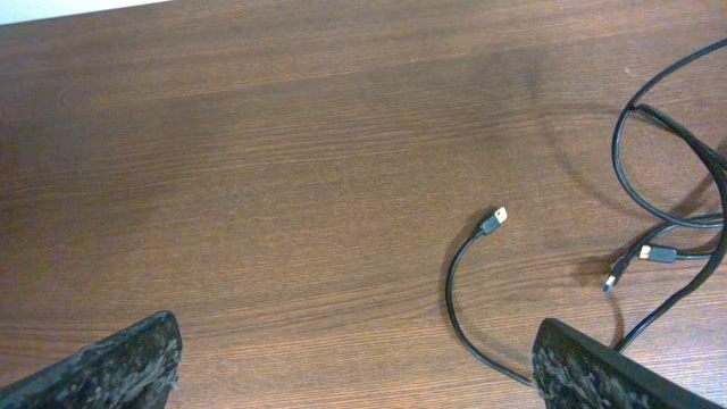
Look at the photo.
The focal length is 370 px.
[request] Camera distance of the USB plug at (496,219) in mm?
[reply] 360
[request] Find the distance between the spot at pixel (332,215) and the camera. Answer in mm.
[reply] 378
[request] How far is the spot at pixel (60,185) from where the picture was taken in mm?
[reply] 407
[request] Estimate how far from the lens the spot at pixel (211,133) is. Answer in mm.
[reply] 415
